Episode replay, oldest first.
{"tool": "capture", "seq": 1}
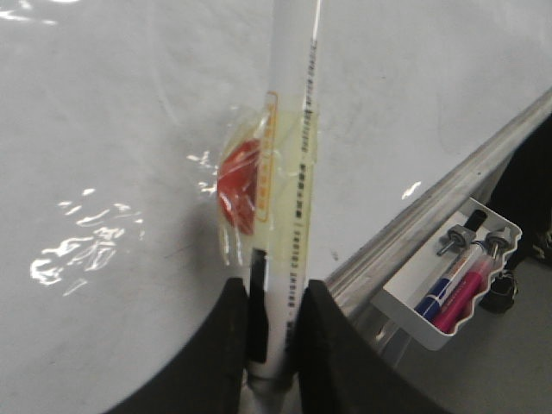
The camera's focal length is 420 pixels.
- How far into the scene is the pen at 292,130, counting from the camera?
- It's roughly 109 millimeters from the lens.
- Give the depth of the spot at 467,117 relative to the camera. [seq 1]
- 296 millimeters.
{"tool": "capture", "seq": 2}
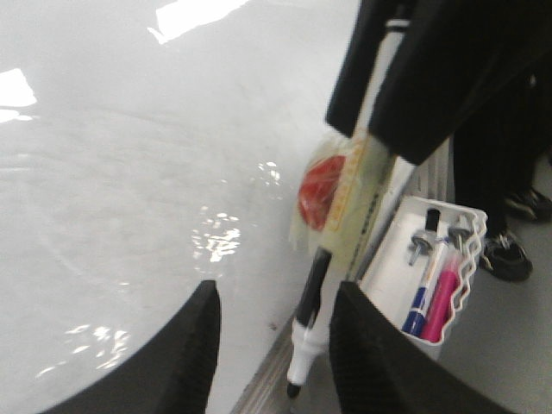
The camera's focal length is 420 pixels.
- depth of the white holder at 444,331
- About 375 millimeters from the camera.
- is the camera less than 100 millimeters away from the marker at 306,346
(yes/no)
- no
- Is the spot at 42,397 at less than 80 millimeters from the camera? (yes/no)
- no
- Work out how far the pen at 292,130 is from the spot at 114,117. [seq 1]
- Straight line: 67 millimeters.
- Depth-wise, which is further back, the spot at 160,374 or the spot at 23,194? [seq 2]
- Looks like the spot at 23,194.
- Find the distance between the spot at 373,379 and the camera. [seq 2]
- The spot at 373,379 sits about 77 millimeters away.
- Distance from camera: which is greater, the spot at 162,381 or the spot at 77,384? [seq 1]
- The spot at 77,384 is farther.
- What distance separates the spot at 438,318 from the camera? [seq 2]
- Somewhere near 391 millimeters.
